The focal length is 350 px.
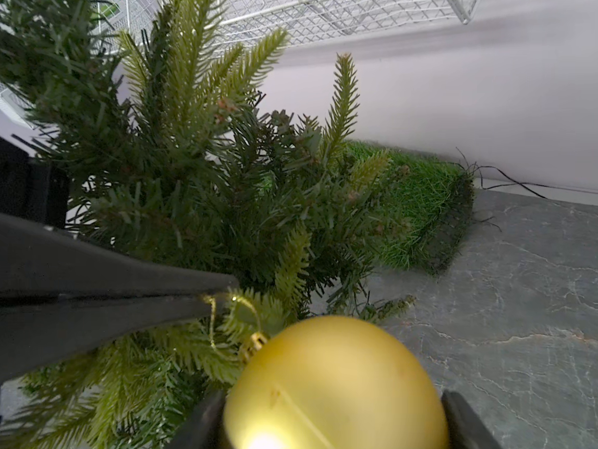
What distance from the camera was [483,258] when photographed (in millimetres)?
397

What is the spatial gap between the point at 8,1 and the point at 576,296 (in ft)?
1.501

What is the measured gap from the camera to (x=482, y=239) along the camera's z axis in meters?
0.411

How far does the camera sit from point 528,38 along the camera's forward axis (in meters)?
0.318

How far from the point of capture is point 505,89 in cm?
36.8

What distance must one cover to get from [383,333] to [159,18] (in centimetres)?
20.7

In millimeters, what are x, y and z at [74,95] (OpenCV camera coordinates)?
(-96, -52, 160)

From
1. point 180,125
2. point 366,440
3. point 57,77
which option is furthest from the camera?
point 180,125

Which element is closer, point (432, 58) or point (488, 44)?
point (488, 44)

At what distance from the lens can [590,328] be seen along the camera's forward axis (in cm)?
30.4

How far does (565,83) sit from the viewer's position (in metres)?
0.325

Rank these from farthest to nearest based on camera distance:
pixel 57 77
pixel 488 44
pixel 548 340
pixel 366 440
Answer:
1. pixel 488 44
2. pixel 548 340
3. pixel 57 77
4. pixel 366 440

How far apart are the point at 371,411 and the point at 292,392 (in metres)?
0.017

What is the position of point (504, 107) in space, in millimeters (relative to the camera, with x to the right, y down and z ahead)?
(238, -126, 383)

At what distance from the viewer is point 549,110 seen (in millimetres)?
354

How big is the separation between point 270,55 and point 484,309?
0.324 meters

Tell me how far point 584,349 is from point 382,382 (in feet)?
1.100

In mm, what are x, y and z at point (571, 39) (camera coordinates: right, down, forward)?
(249, -157, 296)

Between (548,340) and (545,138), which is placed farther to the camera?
(545,138)

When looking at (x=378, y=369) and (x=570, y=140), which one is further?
(x=570, y=140)

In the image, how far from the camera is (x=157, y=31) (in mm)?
205

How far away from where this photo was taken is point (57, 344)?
101 mm

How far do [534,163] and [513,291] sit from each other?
158mm
